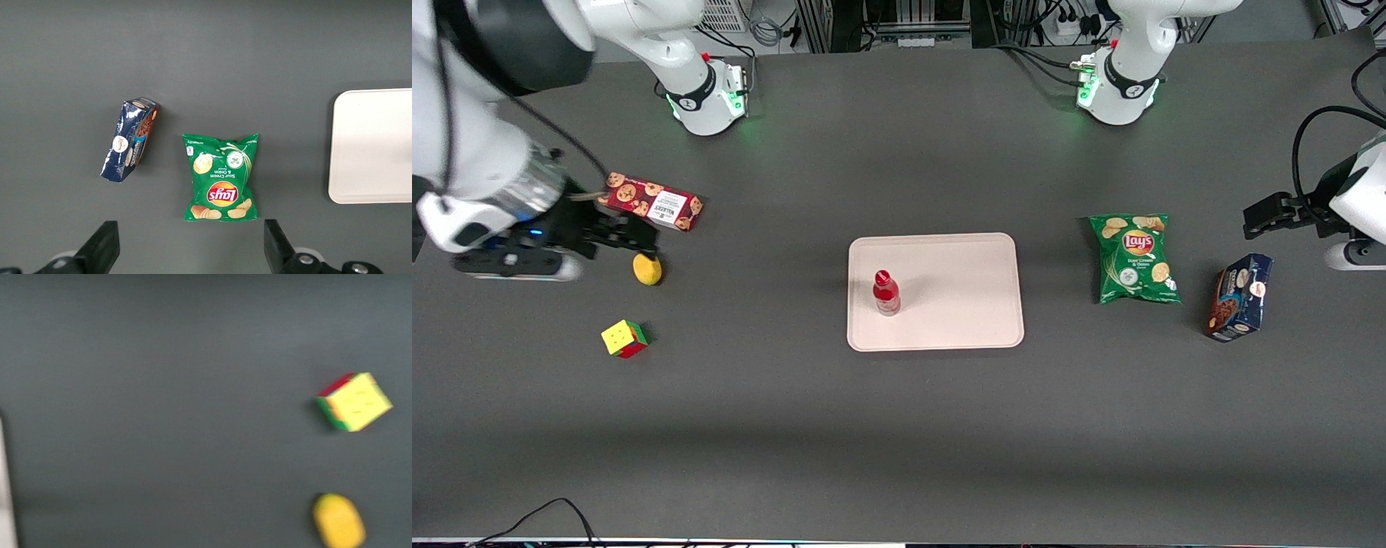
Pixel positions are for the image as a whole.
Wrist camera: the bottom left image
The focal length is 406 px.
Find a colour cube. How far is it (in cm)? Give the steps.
Location: (353, 401)
Opposite edges: (328, 419), (378, 384)
Span in the image = √((378 - 328)² + (419 - 384)²) = 61 px
Actual span ≈ 7.6 cm
Distance from the camera = focal length × actual span / span in the image = 406 × 7.6 / 61 = 50.6 cm
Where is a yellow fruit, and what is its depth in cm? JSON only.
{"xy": [339, 522], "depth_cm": 53.9}
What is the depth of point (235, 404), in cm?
57.6
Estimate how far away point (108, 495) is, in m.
0.593
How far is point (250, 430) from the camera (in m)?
0.578
